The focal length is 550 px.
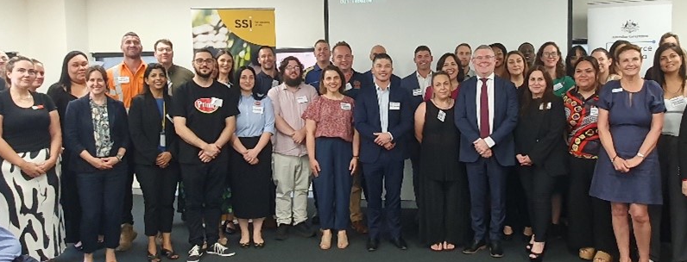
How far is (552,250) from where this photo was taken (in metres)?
4.20

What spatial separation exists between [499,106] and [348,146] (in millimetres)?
1201

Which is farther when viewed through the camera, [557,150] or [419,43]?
[419,43]

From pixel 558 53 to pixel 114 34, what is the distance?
19.5 ft

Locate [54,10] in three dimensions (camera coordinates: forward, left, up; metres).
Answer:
(7.50, 3.82, 1.60)

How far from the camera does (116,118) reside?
3.92 meters

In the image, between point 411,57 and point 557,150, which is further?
point 411,57

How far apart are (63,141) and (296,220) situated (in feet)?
6.17

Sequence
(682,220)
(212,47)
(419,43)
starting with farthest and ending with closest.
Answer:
(419,43)
(212,47)
(682,220)

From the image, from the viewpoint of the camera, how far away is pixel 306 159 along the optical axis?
4.64 metres

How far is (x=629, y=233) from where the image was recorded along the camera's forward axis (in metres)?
3.71

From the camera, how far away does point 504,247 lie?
4.32m

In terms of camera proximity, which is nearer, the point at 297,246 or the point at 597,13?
the point at 297,246

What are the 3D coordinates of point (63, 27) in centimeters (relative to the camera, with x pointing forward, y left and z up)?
(750, 371, 138)

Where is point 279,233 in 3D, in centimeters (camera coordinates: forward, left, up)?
(476, 55, -88)

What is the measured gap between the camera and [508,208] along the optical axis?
4614 mm

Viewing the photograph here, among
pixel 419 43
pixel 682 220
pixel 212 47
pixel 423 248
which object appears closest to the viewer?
pixel 682 220

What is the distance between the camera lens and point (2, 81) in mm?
4504

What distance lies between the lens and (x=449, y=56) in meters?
4.73

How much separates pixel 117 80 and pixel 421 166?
2.72 metres

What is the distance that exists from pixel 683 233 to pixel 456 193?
1.53 m

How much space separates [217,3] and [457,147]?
451 centimetres

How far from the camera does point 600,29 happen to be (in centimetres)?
586
